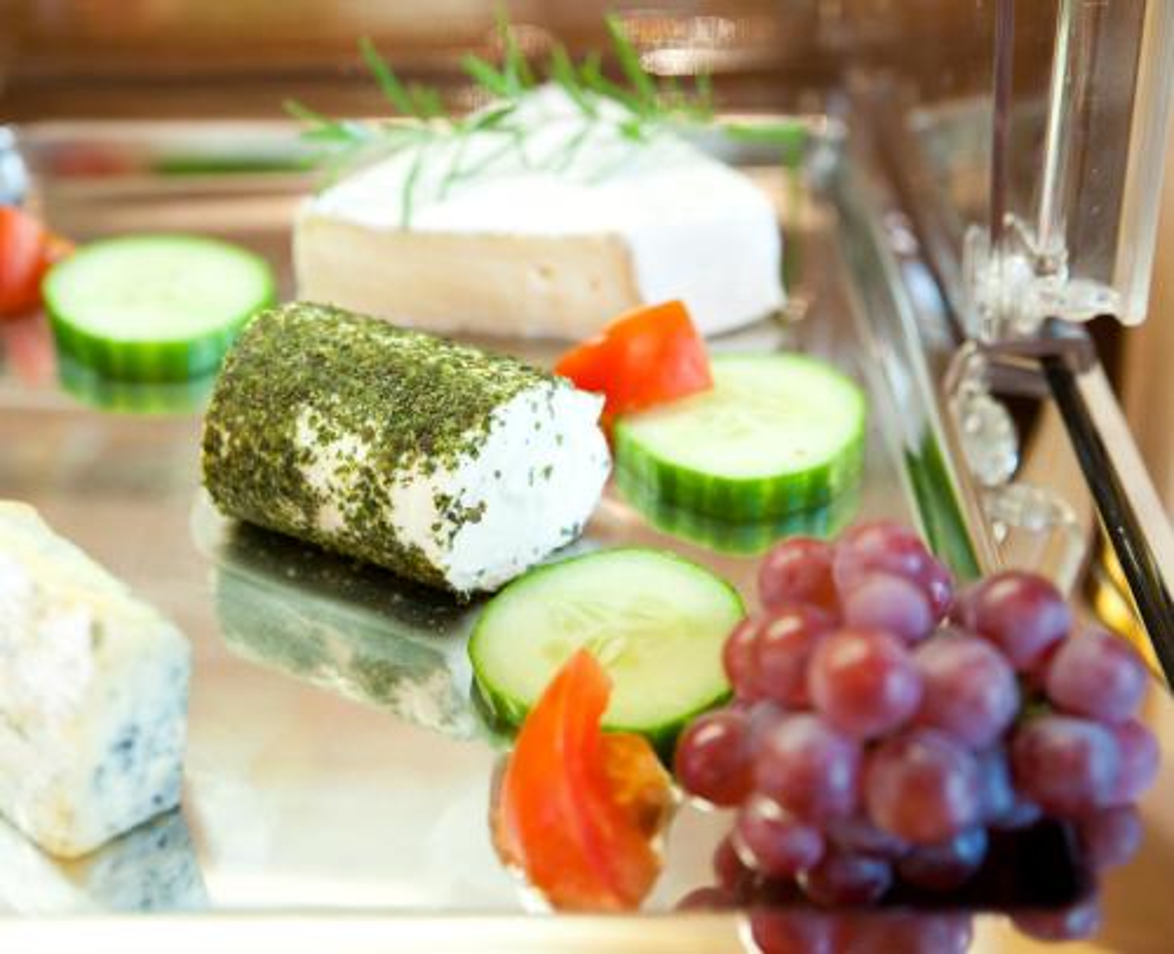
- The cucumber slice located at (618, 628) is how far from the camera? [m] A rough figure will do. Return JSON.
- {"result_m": 0.49}
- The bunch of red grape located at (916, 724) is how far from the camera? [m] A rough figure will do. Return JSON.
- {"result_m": 0.42}
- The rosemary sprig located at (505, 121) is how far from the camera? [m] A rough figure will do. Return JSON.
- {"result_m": 0.63}
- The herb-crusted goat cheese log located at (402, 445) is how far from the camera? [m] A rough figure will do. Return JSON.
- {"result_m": 0.50}
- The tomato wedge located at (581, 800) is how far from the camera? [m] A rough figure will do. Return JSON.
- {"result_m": 0.44}
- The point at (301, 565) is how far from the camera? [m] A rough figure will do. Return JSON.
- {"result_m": 0.53}
